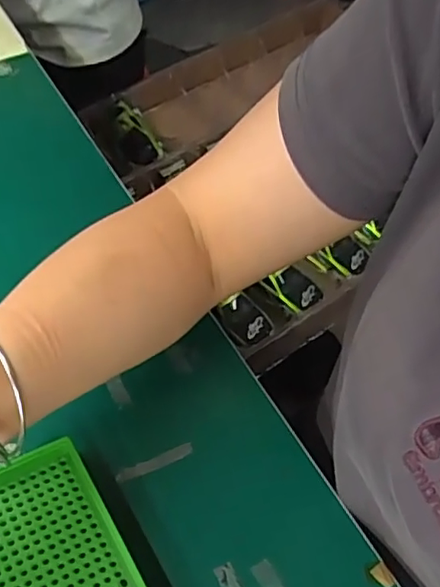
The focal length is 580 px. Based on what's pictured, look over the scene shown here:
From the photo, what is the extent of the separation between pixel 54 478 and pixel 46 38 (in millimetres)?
692

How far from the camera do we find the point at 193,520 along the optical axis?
0.31 m

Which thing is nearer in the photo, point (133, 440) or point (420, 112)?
point (420, 112)

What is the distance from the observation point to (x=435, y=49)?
242 millimetres

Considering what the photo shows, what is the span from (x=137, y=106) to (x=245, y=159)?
635 millimetres

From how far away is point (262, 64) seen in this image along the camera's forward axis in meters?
1.01

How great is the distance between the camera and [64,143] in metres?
0.59

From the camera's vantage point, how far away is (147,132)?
81.6 centimetres

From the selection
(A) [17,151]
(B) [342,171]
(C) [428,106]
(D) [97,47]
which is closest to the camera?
(C) [428,106]

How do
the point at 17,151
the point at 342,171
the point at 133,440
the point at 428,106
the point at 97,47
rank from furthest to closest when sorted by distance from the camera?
1. the point at 97,47
2. the point at 17,151
3. the point at 133,440
4. the point at 342,171
5. the point at 428,106

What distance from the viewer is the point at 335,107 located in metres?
0.27

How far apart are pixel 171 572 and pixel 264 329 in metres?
0.39

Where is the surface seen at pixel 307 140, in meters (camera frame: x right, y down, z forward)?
(0.039, -0.063, 0.280)

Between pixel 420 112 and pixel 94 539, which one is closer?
pixel 420 112

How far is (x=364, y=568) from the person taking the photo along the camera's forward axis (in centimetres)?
29.3

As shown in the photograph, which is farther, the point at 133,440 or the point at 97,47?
the point at 97,47

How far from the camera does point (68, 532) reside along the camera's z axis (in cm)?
28.8

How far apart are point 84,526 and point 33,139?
395mm

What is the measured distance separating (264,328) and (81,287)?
0.39 meters

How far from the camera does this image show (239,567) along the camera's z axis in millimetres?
292

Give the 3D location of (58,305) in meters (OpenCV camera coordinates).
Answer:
(-0.078, 0.008, 0.280)

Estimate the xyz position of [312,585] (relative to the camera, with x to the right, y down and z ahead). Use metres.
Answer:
(0.050, 0.158, 0.287)

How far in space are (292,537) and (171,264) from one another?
0.16 metres
